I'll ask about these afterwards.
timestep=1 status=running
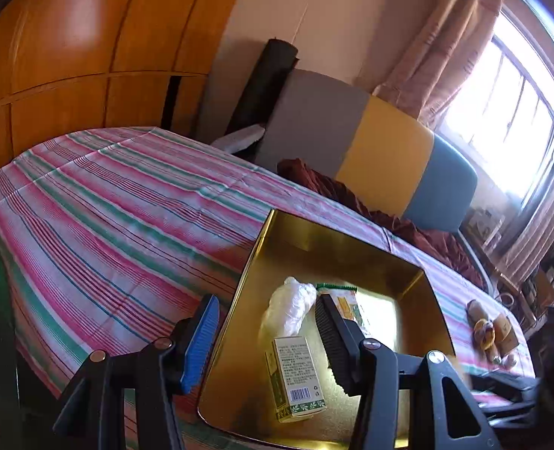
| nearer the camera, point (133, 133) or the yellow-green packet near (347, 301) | the yellow-green packet near (347, 301) |
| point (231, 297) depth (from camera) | 233 mm |
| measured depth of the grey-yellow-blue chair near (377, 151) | 913 mm |
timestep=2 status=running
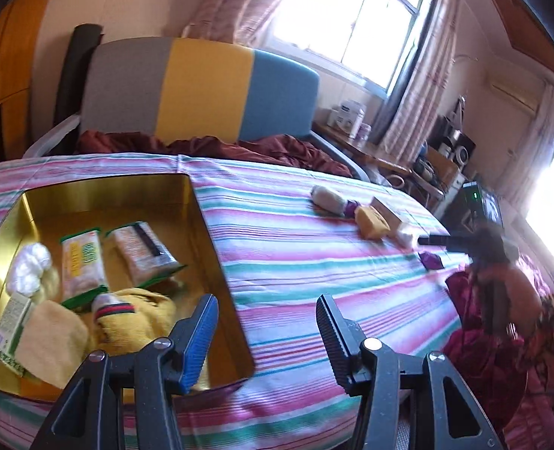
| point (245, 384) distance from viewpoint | 158 mm |
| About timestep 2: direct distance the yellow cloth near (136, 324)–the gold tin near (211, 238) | 107 mm |
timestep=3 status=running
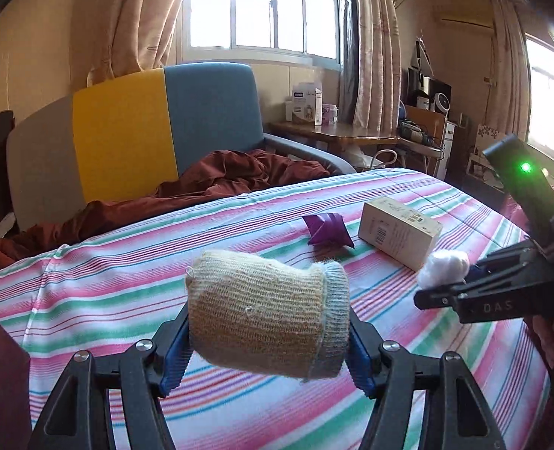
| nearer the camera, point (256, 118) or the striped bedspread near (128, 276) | the striped bedspread near (128, 276) |
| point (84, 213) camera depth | 285 mm |
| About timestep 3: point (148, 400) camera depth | 42 mm |
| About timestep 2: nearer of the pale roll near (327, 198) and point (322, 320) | point (322, 320) |
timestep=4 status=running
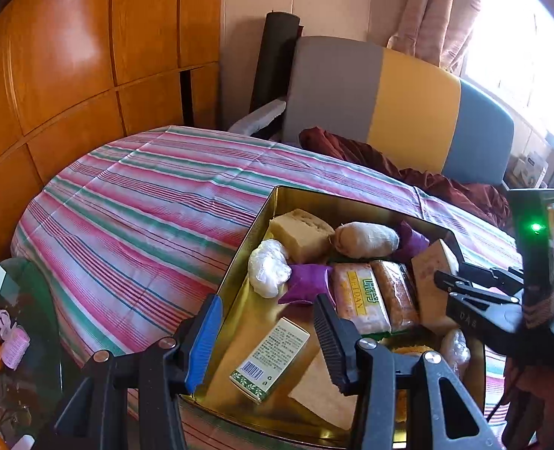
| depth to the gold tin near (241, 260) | 222 mm |
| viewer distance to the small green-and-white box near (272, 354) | 155 mm |
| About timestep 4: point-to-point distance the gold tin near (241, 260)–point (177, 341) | 149 mm |
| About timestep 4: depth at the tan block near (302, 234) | 260 mm |
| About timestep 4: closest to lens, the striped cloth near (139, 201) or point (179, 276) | point (179, 276) |
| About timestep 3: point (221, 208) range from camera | 341 mm |
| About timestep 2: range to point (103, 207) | 260 mm |
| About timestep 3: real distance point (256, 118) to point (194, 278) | 905 mm |
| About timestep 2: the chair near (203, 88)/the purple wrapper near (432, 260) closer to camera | the purple wrapper |
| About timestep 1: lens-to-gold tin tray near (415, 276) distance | 323 mm |
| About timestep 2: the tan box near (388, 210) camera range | 476 mm |
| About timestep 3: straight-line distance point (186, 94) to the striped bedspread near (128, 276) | 750 mm |
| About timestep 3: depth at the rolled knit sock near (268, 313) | 79 mm |
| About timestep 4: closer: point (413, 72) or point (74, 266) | point (74, 266) |
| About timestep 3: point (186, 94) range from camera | 703 mm |
